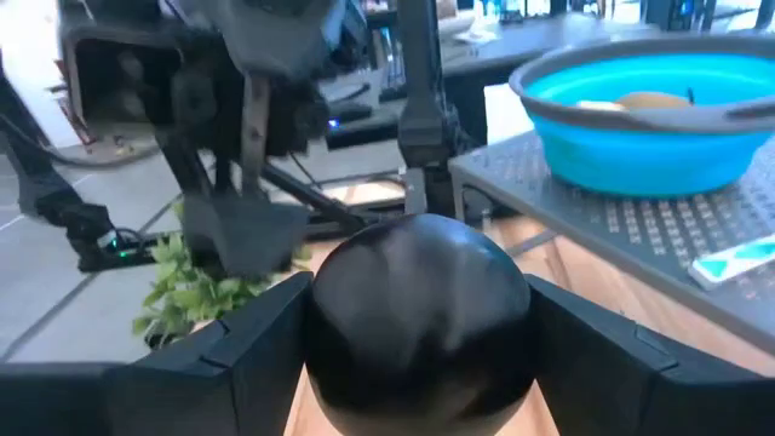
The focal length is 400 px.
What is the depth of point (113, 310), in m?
1.959
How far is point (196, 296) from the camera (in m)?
0.345
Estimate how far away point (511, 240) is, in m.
0.524
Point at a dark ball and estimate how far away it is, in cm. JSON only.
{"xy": [418, 326], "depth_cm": 8.0}
